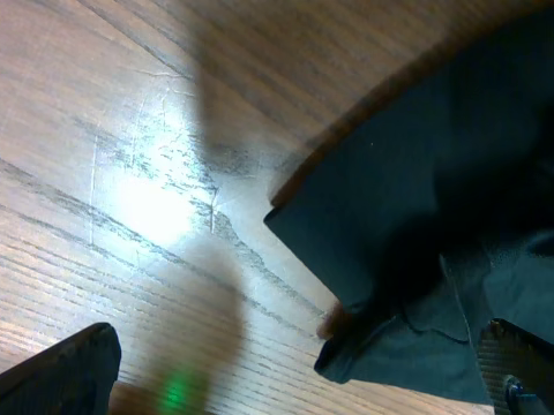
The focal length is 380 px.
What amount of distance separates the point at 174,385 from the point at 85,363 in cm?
14.7

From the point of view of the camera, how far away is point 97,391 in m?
0.09

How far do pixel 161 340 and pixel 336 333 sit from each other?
3.67 inches

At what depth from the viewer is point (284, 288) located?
0.622ft

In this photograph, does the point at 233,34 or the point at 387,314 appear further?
the point at 387,314

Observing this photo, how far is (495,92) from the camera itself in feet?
0.49

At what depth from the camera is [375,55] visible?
14.7 centimetres

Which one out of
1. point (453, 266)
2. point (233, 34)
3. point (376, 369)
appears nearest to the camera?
point (233, 34)

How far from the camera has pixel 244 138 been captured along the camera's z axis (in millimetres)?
159

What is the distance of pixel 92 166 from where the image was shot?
0.533ft

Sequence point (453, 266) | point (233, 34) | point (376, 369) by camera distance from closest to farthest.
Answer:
point (233, 34) → point (453, 266) → point (376, 369)

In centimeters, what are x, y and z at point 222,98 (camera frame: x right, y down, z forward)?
(-2.2, -4.4, 15.3)

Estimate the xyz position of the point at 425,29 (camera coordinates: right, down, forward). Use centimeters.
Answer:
(5.9, -7.0, 14.4)

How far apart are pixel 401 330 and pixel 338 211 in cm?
7.1

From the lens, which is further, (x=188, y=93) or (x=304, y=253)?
(x=304, y=253)

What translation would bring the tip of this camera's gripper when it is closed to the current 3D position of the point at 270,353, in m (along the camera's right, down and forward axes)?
(-0.008, 0.046, 0.110)

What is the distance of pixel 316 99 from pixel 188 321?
0.417 ft

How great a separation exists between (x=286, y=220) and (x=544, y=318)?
146 millimetres

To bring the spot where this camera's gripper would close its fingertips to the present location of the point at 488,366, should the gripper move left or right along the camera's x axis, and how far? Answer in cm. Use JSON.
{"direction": "right", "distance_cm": 4.7}

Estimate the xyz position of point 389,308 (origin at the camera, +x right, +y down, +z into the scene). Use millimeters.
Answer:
(57, 51, 184)

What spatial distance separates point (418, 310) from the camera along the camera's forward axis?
0.18 metres

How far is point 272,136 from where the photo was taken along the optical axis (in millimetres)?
159

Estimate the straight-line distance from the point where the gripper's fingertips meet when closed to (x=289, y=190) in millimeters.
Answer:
85

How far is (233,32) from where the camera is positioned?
0.14 meters

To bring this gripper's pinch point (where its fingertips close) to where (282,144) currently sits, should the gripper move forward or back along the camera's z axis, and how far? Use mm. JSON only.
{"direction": "forward", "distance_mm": 66}

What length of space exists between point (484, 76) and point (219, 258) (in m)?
0.14

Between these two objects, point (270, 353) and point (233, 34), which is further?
point (270, 353)
